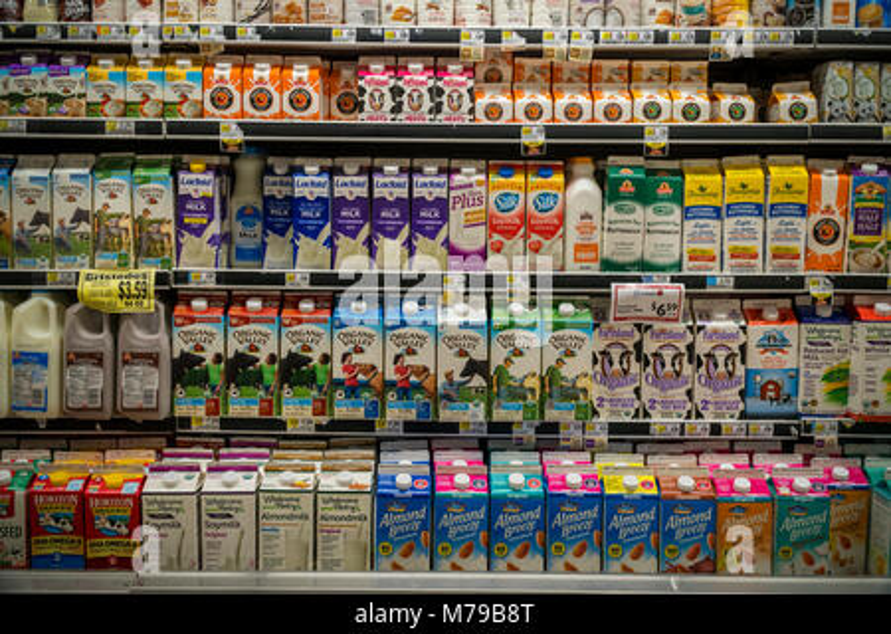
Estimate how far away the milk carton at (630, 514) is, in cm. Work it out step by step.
Edges: (630, 468), (631, 573)
Physical size ~ 34.7 cm
Size in the image = sqrt((631 - 630)**2 + (573 - 468)**2) = 105 px
Focal length ~ 830 px
Depth = focal length * physical size / size in the image = 830 * 34.7 / 105 = 274.3 cm
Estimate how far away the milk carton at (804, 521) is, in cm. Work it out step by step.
Edges: (801, 467), (803, 575)
Physical size ~ 35.9 cm
Size in the image = sqrt((803 - 801)**2 + (575 - 467)**2) = 108 px
Depth = focal length * physical size / size in the image = 830 * 35.9 / 108 = 275.9 cm
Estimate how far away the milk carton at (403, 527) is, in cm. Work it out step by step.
Edges: (405, 470), (405, 571)
Physical size ~ 33.4 cm
Size in the image = 571 - 470 = 101 px
Depth = focal length * physical size / size in the image = 830 * 33.4 / 101 = 274.5 cm
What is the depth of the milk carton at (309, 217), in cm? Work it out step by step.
Edges: (312, 166), (312, 270)
Physical size ~ 36.9 cm
Size in the image = 270 - 166 = 104 px
Depth = focal length * physical size / size in the image = 830 * 36.9 / 104 = 294.5 cm
